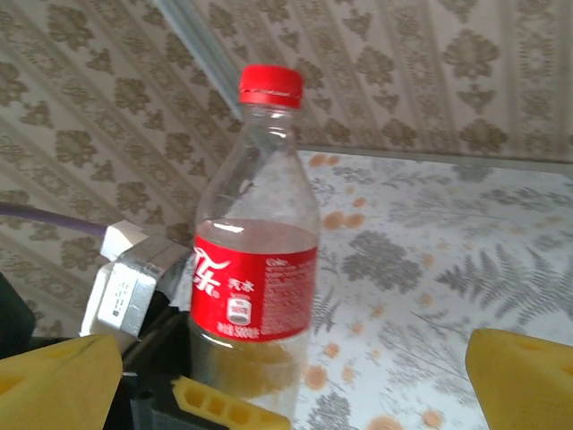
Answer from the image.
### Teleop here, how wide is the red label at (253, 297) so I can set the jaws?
5.9cm

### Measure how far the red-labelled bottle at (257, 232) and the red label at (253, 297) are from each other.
2.9cm

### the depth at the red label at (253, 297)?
15.7cm

